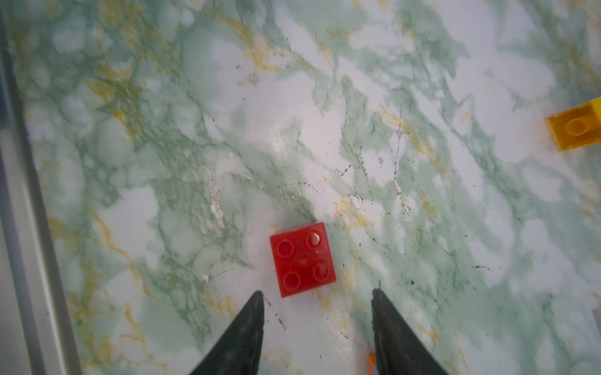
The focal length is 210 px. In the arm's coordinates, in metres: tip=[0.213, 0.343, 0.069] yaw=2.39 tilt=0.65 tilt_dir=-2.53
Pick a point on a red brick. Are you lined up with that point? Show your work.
Red brick: at (302, 257)
Going straight down, the gripper lands at: (315, 288)
Offset right in the picture ≈ -0.007 m
Offset up in the picture ≈ 0.016 m
Picture right, in the arm's axes = (cos(yaw), sin(yaw)) = (cos(2.39), sin(2.39)) = (-0.731, 0.683)
Picture up, in the arm's axes = (-sin(yaw), cos(yaw)) = (-0.683, -0.731)
Move = offset right * picture right + offset up * picture up = -0.007 * (-0.731, 0.683) + 0.016 * (-0.683, -0.731) = (-0.006, -0.016) m
Target = tip + move = (0.213, 0.343) + (-0.006, -0.016) = (0.207, 0.327) m
Distance to move = sqrt((-0.006)^2 + (-0.016)^2) = 0.017 m
Lined up (within 0.02 m)? 0.017 < 0.02, so yes
